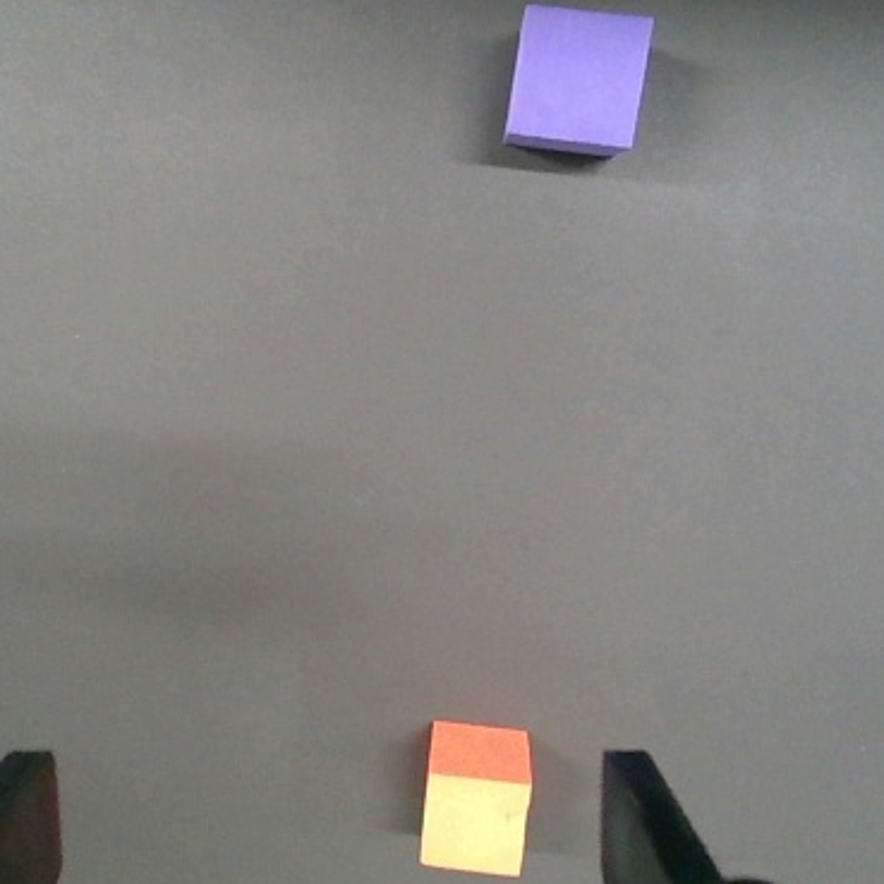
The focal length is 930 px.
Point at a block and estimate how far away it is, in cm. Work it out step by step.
Position in the image: (583, 58)
Opposite edges: (568, 150), (589, 11)
Size in pixels = sqrt((589 - 568)**2 + (150 - 11)**2) = 141 px
Actual size ~ 6.4 cm
Depth = focal length * actual size / size in pixels = 930 * 6.4 / 141 = 42.2 cm
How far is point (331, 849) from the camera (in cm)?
62.4
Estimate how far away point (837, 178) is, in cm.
49.5
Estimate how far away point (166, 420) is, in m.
0.567
